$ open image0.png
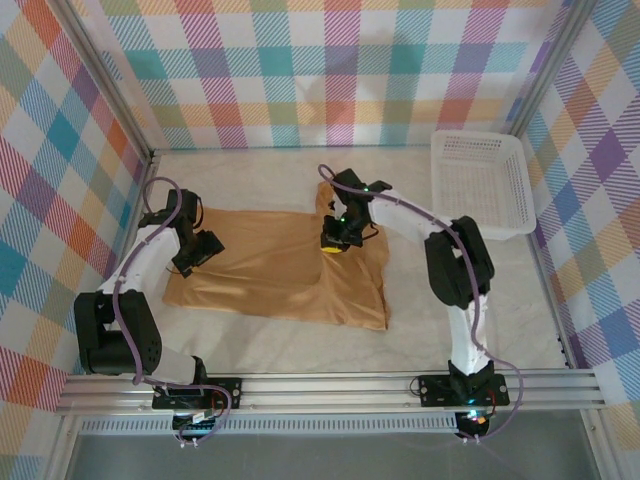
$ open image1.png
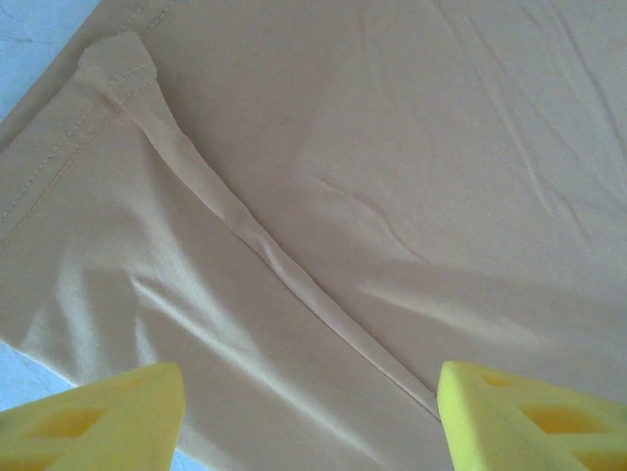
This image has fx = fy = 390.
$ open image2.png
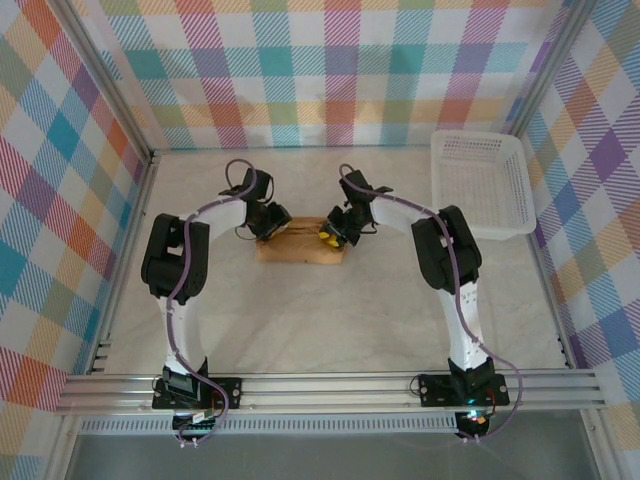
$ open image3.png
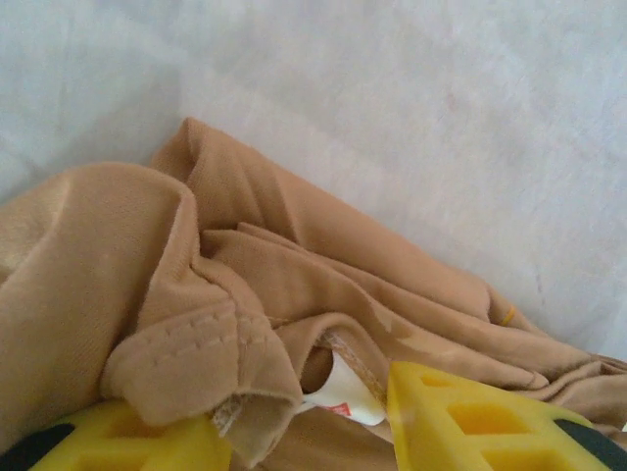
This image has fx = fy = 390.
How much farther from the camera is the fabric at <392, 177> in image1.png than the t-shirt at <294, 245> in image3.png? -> 82 millimeters.
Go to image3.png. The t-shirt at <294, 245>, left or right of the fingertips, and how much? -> Left by 4 millimeters.
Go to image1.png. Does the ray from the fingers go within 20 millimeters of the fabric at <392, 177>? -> No.
